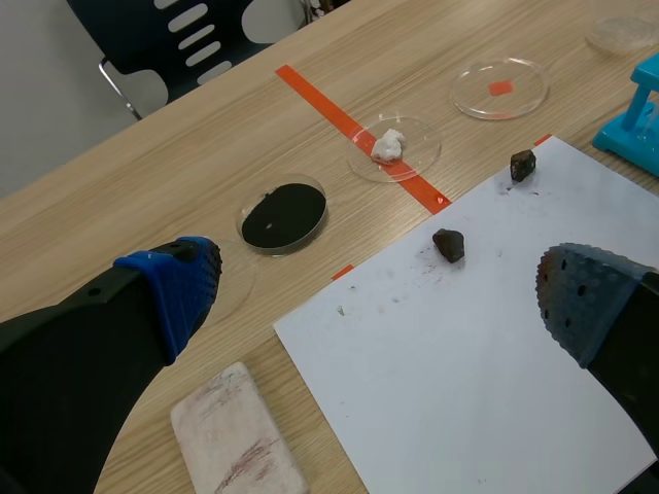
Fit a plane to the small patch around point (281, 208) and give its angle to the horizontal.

approx. 2 degrees

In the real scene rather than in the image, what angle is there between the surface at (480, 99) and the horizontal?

approx. 0 degrees

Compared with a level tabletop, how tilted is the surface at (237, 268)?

approx. 2 degrees

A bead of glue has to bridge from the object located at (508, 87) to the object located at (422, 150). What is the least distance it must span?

approx. 3.6 cm

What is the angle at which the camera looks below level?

approx. 52 degrees

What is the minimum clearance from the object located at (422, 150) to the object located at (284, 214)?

approx. 3.4 cm

